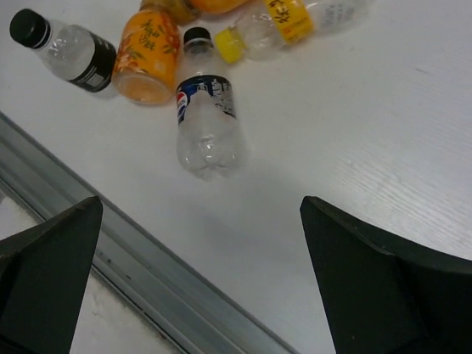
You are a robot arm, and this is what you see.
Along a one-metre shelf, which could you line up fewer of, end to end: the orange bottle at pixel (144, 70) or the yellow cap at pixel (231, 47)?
the orange bottle
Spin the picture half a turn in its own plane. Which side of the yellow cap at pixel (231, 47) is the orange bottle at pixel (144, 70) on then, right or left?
right
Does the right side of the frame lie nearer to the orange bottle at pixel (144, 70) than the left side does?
no
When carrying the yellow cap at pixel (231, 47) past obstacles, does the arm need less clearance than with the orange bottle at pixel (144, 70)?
yes
